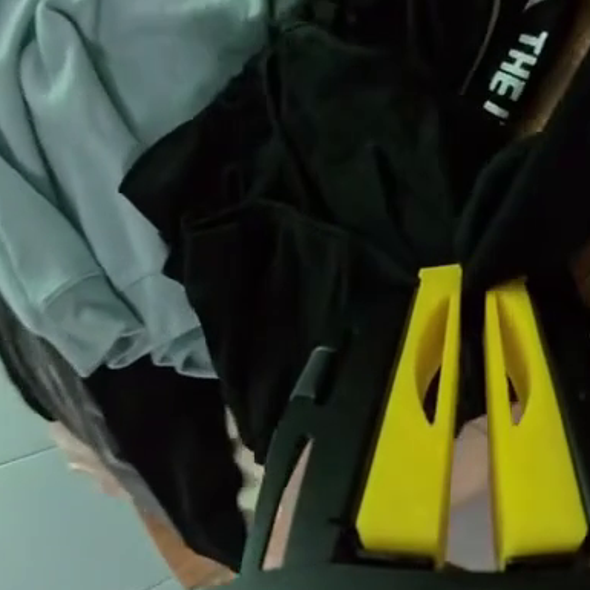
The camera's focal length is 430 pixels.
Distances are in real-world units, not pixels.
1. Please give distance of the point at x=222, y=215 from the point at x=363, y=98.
14.2 cm
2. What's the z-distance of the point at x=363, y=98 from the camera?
20.5 cm
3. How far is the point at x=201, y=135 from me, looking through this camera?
34.2 cm
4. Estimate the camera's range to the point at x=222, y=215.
31.3 cm
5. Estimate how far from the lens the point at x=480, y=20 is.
21.1 cm
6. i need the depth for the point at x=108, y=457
62.2 cm
